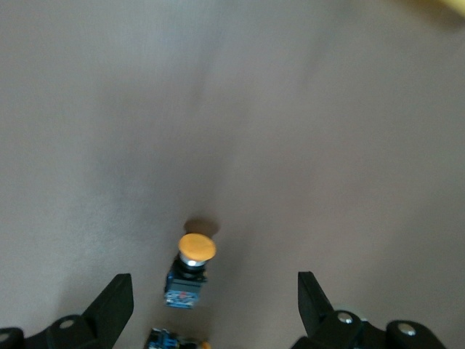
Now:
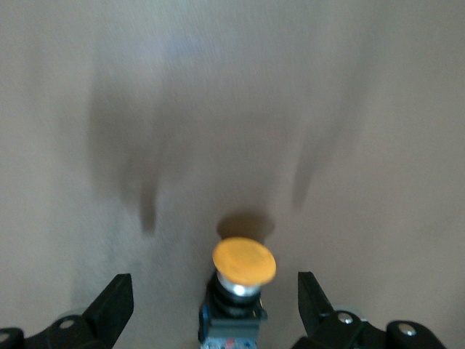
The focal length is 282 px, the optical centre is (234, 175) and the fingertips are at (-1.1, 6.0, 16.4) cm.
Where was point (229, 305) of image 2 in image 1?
[185, 272]
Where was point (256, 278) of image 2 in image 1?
[203, 258]
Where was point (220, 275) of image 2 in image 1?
[181, 254]
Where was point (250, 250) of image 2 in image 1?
[201, 241]
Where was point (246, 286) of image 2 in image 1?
[196, 261]
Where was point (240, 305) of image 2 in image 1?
[191, 272]
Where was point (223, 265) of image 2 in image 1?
[184, 248]
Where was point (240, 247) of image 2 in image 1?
[195, 239]
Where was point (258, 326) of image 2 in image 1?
[201, 285]
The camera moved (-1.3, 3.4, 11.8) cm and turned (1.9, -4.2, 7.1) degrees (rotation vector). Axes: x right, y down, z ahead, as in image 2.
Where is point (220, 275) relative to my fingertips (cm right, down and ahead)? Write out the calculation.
Same point in image 1: (181, 254)
Lens distortion: small
Corrected for the turn = (181, 254) rotated by (-1.9, 4.2, -7.1) degrees = (212, 268)
Shift in x = 212 - 220 = -8 px, too small to triangulate
Estimated depth: about 17.3 cm
Right of the camera = (x - centre x) * depth / focal length = (220 - 234) * 17.3 / 282 = -0.9 cm
Down from the camera = (y - centre y) * depth / focal length = (275 - 175) * 17.3 / 282 = 6.1 cm
Offset = (right, down, depth) - fingertips = (-0.9, 6.1, 17.3) - (-1.1, 6.0, 16.4) = (0.2, 0.1, 0.9) cm
Between the fingers? maybe
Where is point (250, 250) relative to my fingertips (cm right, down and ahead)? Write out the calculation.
Same point in image 1: (201, 241)
Lens distortion: small
Corrected for the turn = (201, 241) rotated by (-1.9, 4.2, -7.1) degrees = (231, 253)
Shift in x = 231 - 250 = -19 px
Pixels from centre = 231 - 234 = -3 px
Depth = (focal length * move right - pixels from centre * move ahead) / shift = (282 * (-1.3) - (-3) * 11.8) / (-19) = (-366.6 - (-35.4)) / (-19) = -331.2 / (-19) = 17.4 cm
Right of the camera = (x - centre x) * depth / focal length = (250 - 234) * 17.4 / 282 = 1.0 cm
Down from the camera = (y - centre y) * depth / focal length = (250 - 175) * 17.4 / 282 = 4.6 cm
Offset = (right, down, depth) - fingertips = (1.0, 4.6, 17.4) - (-1.1, 6.0, 16.4) = (2.1, -1.4, 1.0) cm
Between the fingers? maybe
